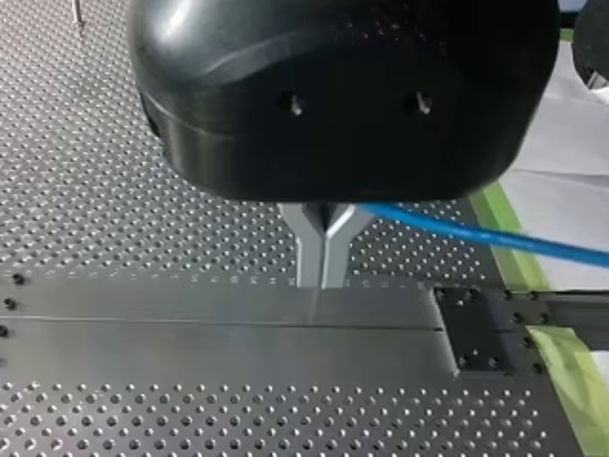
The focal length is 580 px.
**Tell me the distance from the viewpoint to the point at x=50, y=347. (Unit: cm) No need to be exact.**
around 50 cm

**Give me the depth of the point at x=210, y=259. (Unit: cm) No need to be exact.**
around 60 cm

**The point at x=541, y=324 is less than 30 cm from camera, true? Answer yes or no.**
no

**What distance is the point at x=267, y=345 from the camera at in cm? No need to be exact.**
around 54 cm

